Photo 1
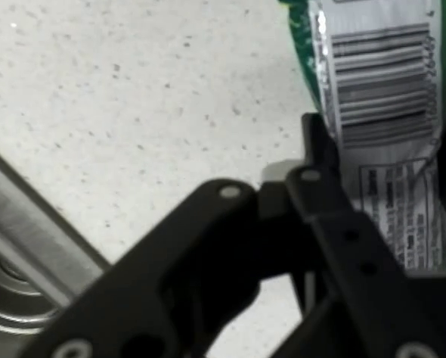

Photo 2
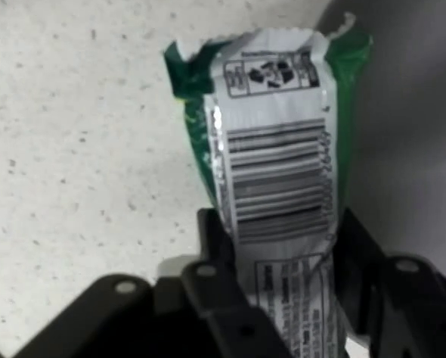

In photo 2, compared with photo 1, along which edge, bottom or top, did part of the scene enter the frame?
top
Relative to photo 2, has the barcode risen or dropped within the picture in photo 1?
risen
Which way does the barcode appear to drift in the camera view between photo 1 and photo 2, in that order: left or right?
left
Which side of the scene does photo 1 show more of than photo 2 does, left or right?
left
